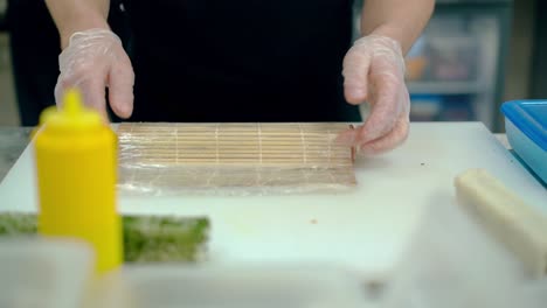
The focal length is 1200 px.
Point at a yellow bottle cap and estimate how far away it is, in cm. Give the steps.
Location: (70, 114)
Opposite edges: (41, 114), (99, 116)
Size in pixels = √((99 − 41)² + (116 − 114)²) = 58 px
Actual size ≈ 5.1 cm
Depth = focal length × actual size ÷ size in pixels = 1200 × 5.1 ÷ 58 = 105.5 cm
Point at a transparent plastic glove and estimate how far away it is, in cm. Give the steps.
Location: (379, 92)
Opposite edges: (374, 35), (380, 152)
Size in pixels = √((380 − 374)² + (152 − 35)²) = 117 px
Actual size ≈ 14.7 cm
Depth = focal length × actual size ÷ size in pixels = 1200 × 14.7 ÷ 117 = 150.8 cm
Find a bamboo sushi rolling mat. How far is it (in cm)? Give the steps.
Location: (232, 158)
Opposite edges: (119, 155), (351, 158)
Size in pixels = √((351 − 119)² + (158 − 155)²) = 232 px
Actual size ≈ 29.1 cm
Depth = focal length × actual size ÷ size in pixels = 1200 × 29.1 ÷ 232 = 150.5 cm
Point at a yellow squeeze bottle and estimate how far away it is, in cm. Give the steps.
Location: (80, 179)
Opposite edges: (66, 92), (98, 272)
Size in pixels = √((98 − 66)² + (272 − 92)²) = 183 px
Actual size ≈ 16.0 cm
Depth = focal length × actual size ÷ size in pixels = 1200 × 16.0 ÷ 183 = 104.9 cm
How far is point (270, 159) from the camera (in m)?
1.51
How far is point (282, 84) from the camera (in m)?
1.81
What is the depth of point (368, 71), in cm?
153.1
